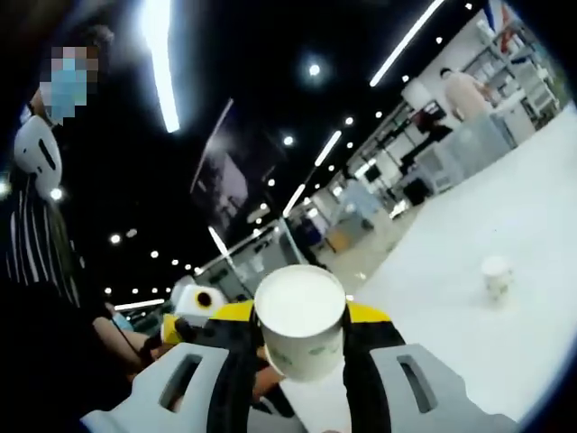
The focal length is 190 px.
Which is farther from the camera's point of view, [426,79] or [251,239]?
[251,239]

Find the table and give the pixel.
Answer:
[505, 207]

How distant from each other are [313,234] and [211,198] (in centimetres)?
512.1

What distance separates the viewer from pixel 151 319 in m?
4.140

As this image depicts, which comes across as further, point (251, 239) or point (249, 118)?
point (251, 239)

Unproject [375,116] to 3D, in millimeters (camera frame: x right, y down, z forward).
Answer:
(2188, -2912, 4544)

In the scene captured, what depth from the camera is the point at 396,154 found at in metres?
4.782

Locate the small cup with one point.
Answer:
[497, 275]

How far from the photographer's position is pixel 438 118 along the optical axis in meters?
1.947

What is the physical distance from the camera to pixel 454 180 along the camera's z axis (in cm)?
80.5

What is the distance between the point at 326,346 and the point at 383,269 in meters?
0.710

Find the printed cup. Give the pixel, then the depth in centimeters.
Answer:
(302,325), 8.6 centimeters

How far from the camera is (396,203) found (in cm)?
486.9

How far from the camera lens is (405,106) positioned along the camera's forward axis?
4118mm

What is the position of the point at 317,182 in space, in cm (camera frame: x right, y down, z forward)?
(61.4, -115.2, 585.3)

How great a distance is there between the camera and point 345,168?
5.505 meters

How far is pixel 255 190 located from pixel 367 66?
3763 mm

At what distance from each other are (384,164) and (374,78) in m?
2.812

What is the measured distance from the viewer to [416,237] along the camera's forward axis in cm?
72.4

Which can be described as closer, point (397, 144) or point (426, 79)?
point (426, 79)
